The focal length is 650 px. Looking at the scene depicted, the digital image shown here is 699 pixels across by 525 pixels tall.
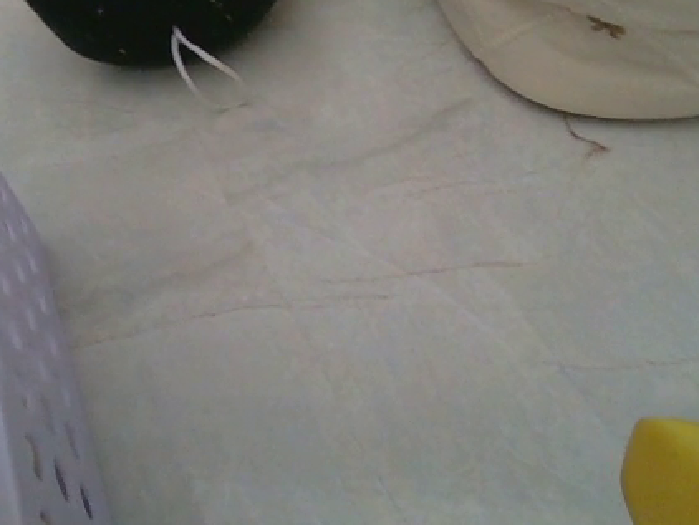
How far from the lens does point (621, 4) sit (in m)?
0.188

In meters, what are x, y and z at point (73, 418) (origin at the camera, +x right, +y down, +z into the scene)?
(-0.067, 0.038, 0.156)

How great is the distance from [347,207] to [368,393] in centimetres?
6.3

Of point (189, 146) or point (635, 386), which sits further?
point (189, 146)

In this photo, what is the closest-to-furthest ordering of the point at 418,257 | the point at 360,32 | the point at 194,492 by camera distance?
1. the point at 194,492
2. the point at 418,257
3. the point at 360,32

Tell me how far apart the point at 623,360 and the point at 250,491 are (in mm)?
104

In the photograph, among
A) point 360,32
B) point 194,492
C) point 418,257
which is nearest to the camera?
point 194,492

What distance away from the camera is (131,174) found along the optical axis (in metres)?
0.225

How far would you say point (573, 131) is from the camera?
8.93 inches

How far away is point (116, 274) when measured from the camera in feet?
0.664

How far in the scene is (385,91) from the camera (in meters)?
0.242

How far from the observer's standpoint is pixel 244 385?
7.13 inches

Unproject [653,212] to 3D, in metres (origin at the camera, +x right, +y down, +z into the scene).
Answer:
(0.093, -0.016, 0.207)

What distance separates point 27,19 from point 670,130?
270 mm

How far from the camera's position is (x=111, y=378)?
18.3 centimetres

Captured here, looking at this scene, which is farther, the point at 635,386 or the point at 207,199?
the point at 207,199

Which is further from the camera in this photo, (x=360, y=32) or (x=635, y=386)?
(x=360, y=32)

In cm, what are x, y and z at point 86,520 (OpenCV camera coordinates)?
(-5.3, 5.2, 12.9)

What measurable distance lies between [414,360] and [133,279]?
90 millimetres

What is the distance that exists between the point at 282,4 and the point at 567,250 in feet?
0.528

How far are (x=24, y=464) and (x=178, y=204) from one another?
132 millimetres

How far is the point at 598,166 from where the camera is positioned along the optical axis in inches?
8.60

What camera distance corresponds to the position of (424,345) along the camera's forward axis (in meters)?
0.186
